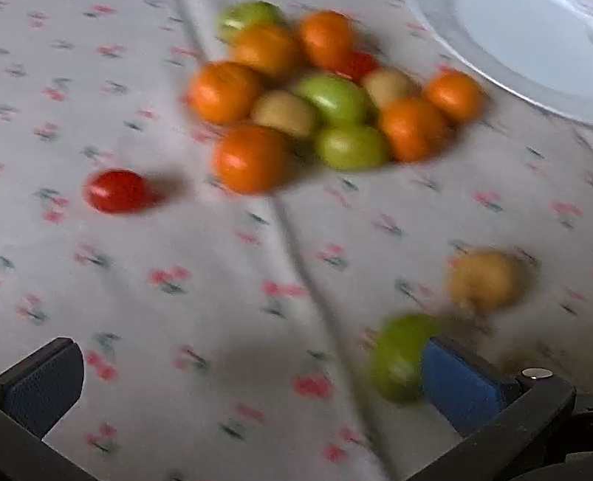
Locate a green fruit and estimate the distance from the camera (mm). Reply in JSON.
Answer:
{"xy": [401, 358], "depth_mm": 185}

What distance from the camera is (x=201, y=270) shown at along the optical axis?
0.22 metres

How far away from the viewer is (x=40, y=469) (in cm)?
6.6

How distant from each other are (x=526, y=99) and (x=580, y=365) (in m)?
0.15

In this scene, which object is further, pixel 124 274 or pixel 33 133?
pixel 33 133

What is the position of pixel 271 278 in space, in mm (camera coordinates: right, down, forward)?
(-10, 15, 217)

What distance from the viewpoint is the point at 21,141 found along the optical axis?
24.3 cm

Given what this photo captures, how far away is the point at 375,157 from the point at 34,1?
249mm

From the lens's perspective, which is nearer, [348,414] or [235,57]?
[348,414]

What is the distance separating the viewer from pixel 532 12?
1.184 feet

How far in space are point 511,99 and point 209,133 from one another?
0.18m

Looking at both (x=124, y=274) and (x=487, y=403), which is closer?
(x=487, y=403)

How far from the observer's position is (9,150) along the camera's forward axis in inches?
9.40

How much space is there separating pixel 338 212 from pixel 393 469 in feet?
0.36

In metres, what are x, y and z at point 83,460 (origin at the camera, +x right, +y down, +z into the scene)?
(-0.071, 0.076, 0.167)

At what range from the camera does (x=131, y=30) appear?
299 mm

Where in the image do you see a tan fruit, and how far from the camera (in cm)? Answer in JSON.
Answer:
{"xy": [486, 280], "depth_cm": 20.2}

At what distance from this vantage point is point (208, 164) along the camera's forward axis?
0.25 m

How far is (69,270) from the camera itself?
0.21m

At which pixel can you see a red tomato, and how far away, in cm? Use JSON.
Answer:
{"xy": [118, 192], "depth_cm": 21.8}
